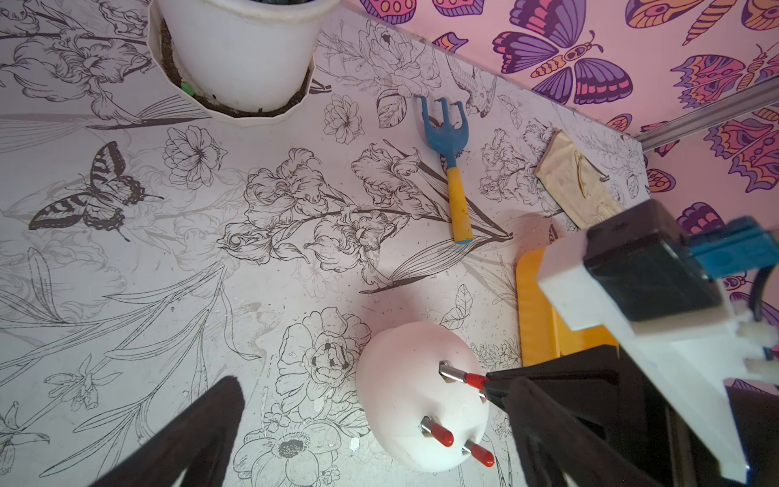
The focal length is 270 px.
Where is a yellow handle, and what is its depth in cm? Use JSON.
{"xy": [458, 205], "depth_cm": 37.9}
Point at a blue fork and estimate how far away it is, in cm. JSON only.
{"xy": [447, 139], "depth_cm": 39.3}
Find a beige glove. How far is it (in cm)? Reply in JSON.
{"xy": [569, 176], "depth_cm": 52.2}
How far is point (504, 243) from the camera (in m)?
0.428
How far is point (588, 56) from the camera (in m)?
0.491
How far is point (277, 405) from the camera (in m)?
0.268
